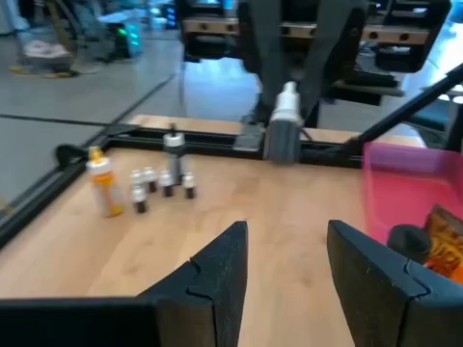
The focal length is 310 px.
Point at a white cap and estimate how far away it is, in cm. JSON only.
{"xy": [189, 178], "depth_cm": 53.4}
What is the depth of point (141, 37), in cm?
457.2
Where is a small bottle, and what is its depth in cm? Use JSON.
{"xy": [110, 200], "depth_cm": 48.8}
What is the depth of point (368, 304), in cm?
7.5
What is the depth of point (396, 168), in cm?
62.9
